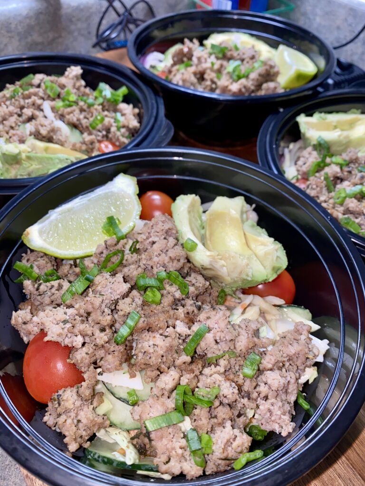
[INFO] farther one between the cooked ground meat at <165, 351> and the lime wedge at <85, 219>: The lime wedge
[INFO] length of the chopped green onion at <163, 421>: 15 millimetres
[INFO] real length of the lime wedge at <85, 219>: 58 millimetres
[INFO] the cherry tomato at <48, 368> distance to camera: 222 millimetres
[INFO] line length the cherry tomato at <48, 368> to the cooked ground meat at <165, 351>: 47 millimetres
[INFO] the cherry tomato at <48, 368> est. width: 25 millimetres
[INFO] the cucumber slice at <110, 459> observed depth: 212 millimetres
